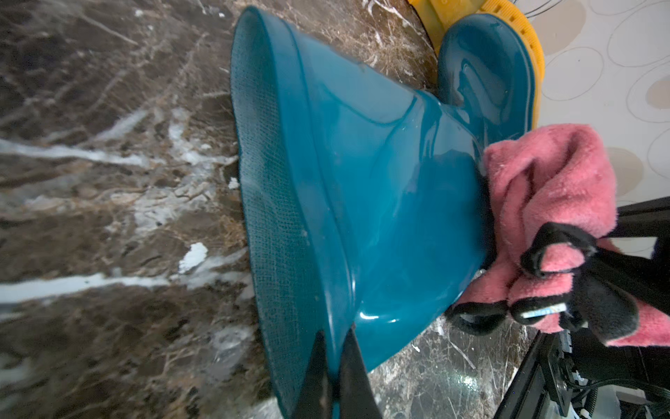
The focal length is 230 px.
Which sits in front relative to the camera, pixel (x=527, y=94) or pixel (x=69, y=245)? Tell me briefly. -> Should be pixel (x=69, y=245).
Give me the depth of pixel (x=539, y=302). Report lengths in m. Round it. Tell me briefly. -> About 0.15 metres.
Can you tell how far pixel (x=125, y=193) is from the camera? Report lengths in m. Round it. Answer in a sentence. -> I'd say 0.09 metres.
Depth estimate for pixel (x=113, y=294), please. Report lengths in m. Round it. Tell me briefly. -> About 0.08 metres.
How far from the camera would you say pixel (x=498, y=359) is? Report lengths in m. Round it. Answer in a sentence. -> The camera is 0.24 metres from pixel (x=498, y=359).
